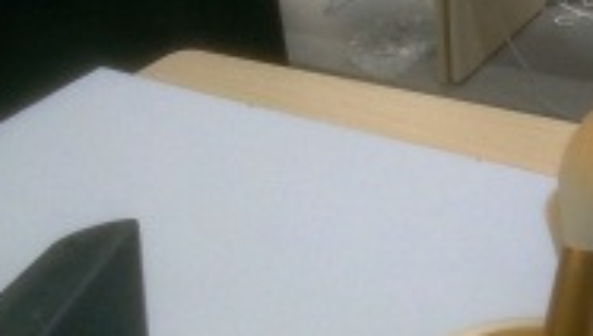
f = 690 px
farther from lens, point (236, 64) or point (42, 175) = point (236, 64)
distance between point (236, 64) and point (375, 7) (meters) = 1.874
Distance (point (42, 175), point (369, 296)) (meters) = 0.283
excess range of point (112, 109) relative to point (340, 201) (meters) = 0.159
